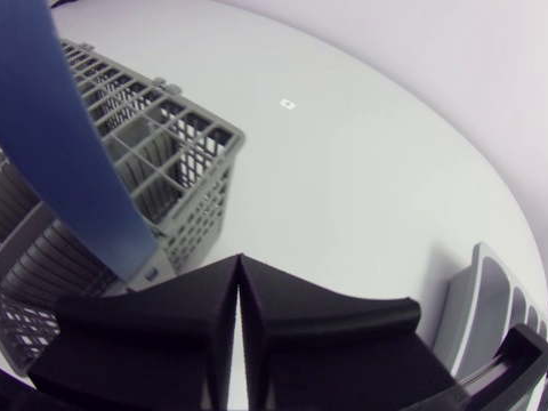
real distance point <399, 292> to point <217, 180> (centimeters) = 21.2
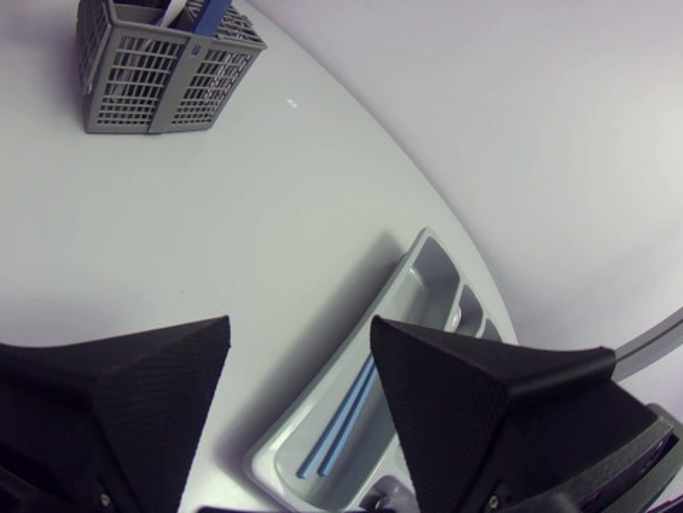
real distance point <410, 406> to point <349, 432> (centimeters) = 19.7
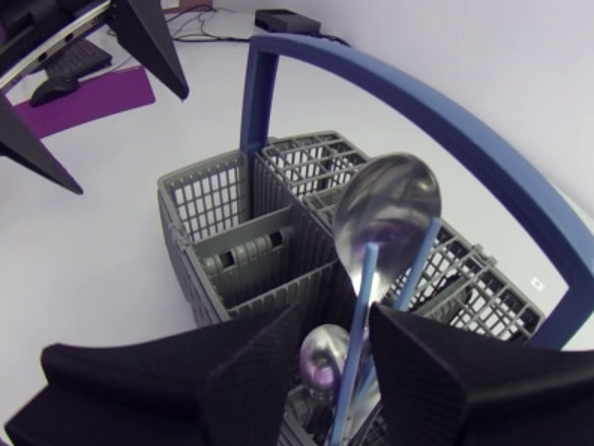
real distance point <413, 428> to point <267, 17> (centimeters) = 112.1
